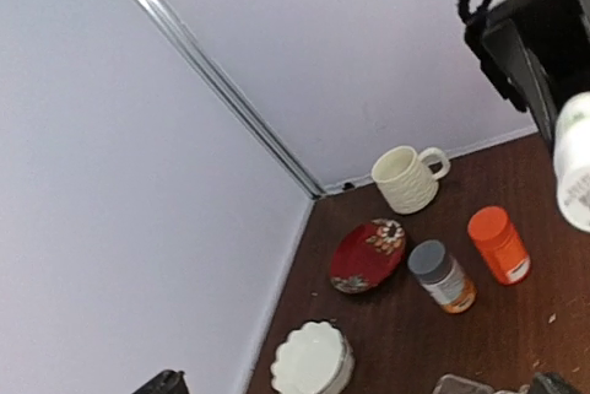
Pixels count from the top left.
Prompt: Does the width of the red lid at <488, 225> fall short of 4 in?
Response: yep

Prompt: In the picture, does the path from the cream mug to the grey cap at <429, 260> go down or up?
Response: down

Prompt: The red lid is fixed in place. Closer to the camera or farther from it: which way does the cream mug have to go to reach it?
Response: closer

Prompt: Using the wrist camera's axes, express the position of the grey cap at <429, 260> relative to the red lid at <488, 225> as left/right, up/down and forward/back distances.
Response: left by 2.7 in, then down by 1.7 in, then forward by 0.7 in

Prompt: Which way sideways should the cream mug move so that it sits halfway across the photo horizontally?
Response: left

